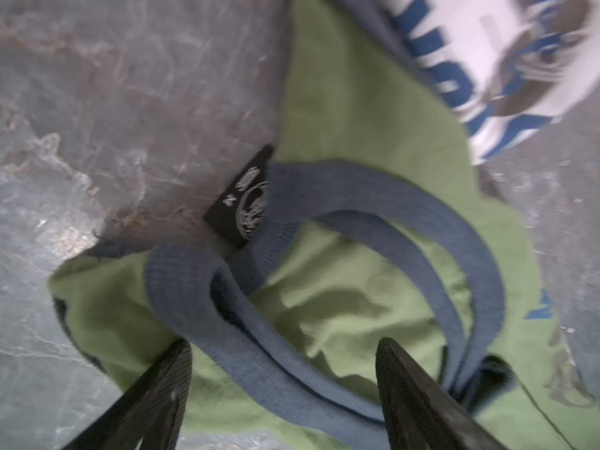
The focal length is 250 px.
how far away is the black tag at pixel [242, 198] from the camera in this shot
I need it in mm.

104mm

The spot at pixel [476, 86] or the spot at pixel [375, 276]: which one is nearer the camera?

the spot at pixel [476, 86]

Distance of the spot at pixel [91, 146] relative to the black tag at pixel [242, 198] (mm)?

54mm

